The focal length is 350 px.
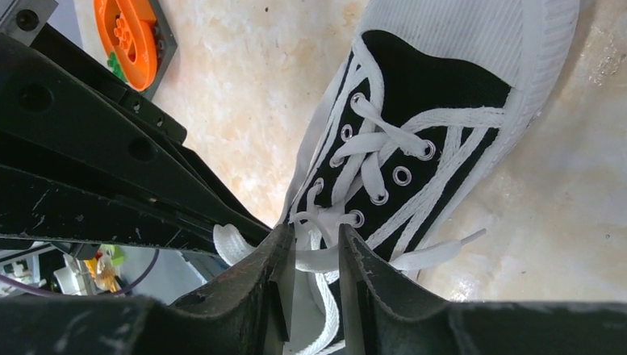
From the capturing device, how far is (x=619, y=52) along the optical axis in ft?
0.424

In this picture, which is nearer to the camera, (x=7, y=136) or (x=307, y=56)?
(x=7, y=136)

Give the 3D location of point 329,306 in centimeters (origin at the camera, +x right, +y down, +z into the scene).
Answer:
(0.8, 6.5, 17.5)

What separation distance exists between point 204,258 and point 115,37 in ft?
0.972

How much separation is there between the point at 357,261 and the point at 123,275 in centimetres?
94.2

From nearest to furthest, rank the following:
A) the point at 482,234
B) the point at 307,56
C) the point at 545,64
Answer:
the point at 545,64
the point at 482,234
the point at 307,56

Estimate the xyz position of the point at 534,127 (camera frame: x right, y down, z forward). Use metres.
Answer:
(0.102, -0.023, 0.157)

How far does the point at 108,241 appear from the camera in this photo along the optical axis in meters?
0.120

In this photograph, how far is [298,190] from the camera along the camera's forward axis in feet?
0.616

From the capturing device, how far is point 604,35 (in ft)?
0.430

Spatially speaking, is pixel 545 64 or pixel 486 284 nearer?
pixel 545 64

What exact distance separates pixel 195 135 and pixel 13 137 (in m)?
0.310

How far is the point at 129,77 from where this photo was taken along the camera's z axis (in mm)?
421

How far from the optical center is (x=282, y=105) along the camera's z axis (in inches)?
11.00

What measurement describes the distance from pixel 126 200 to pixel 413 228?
11.5 centimetres

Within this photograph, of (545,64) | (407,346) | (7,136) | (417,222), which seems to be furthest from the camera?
(417,222)

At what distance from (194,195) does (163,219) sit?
0.045 ft

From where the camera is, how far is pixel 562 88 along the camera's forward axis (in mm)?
145

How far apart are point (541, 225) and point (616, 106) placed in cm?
6.1

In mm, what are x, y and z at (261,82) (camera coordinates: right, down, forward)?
(-43, -78, 291)

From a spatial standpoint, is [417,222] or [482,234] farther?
[482,234]

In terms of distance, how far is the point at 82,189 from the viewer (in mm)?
111

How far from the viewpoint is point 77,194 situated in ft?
0.359
